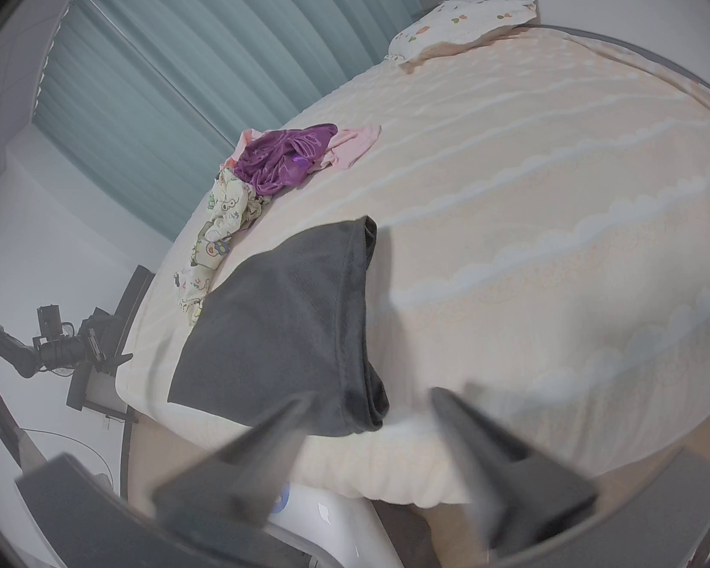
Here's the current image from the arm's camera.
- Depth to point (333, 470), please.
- Roughly 12.2 centimetres from the viewpoint.
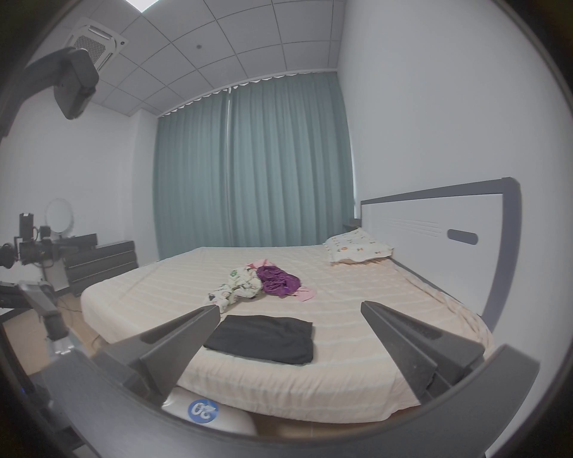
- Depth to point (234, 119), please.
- Roughly 192.2 centimetres from the viewpoint.
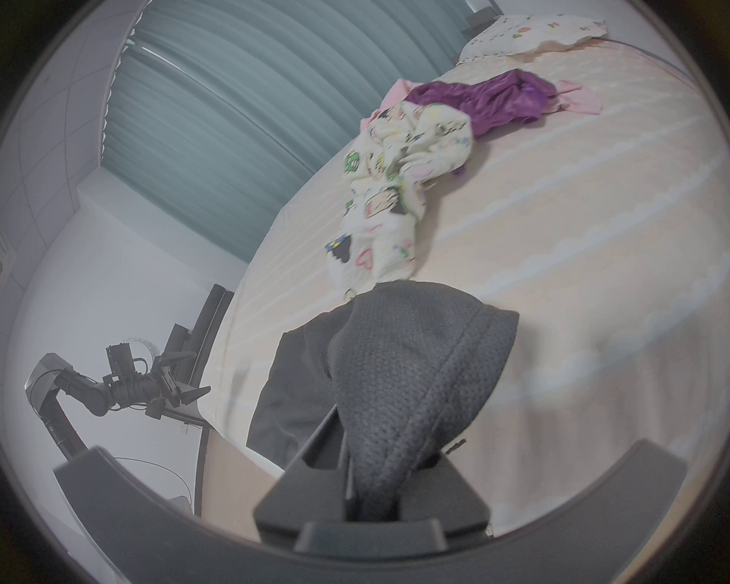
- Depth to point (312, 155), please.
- Roughly 136.1 centimetres from the viewpoint.
